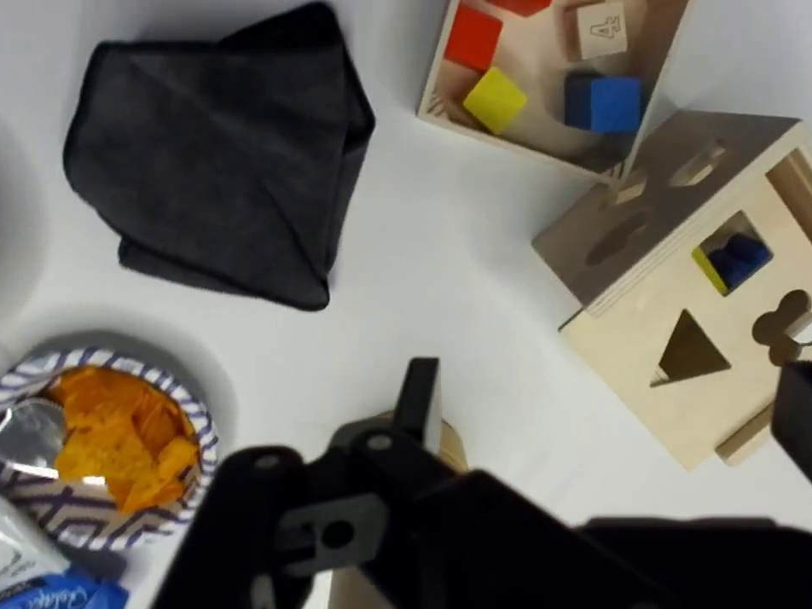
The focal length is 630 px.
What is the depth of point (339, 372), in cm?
46.6
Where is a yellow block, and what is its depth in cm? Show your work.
Position in the image: (495, 101)
Edges: (478, 120), (512, 82)
Apparent size = sqrt((512 - 478)**2 + (120 - 82)**2) = 51 px
Physical size ~ 3.1 cm
Distance = focal length * physical size / apparent size = 630 * 3.1 / 51 = 38.3 cm
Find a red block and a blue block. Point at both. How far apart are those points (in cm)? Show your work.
Red block: at (476, 26), depth ~ 37.1 cm
Blue block: at (601, 96), depth ~ 37.0 cm
Gap across the image ~ 8.5 cm
Depth gap = 37.1 - 37.0 = 0.1 cm
Distance = sqrt(gap across the image**2 + depth gap**2) = sqrt(8.5**2 + 0.1**2) = 8.5 cm
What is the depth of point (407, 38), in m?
0.398
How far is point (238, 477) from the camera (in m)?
0.103
